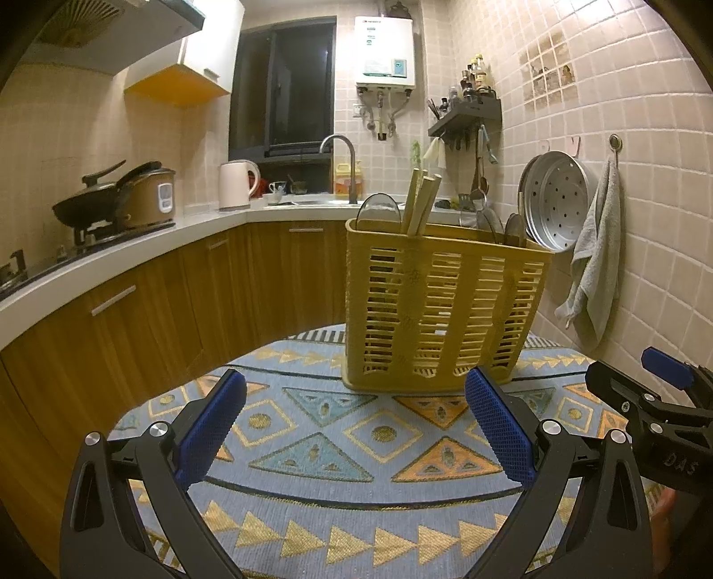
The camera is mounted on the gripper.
Compared to point (318, 505), how much farther from the lens is point (342, 255) (inches)? No need to be exact. Tell me briefly. Along the optical axis, point (342, 255) is offset behind point (318, 505) by 39 inches.
Compared to point (210, 407), how much farther from the lens is point (588, 274) (inches)? No need to be exact. Tell me briefly. Along the optical axis, point (588, 274) is offset behind point (210, 407) by 13 inches.
Compared to point (216, 486), how much farther from the lens is point (175, 138) (inches)? No need to be exact. Tell me briefly. Along the optical axis, point (175, 138) is offset behind point (216, 486) by 39 inches.
